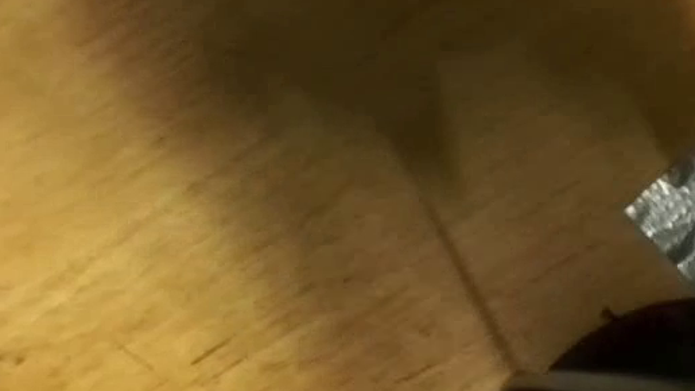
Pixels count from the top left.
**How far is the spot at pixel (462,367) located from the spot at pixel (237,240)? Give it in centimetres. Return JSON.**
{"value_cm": 6.7}

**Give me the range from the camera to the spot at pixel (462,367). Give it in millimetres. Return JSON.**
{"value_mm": 260}

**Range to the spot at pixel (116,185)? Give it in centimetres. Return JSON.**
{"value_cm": 25.8}

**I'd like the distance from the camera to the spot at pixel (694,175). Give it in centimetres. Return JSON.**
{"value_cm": 24.1}

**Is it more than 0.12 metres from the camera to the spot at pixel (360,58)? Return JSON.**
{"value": true}

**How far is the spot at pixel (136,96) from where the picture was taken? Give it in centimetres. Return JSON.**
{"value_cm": 25.2}

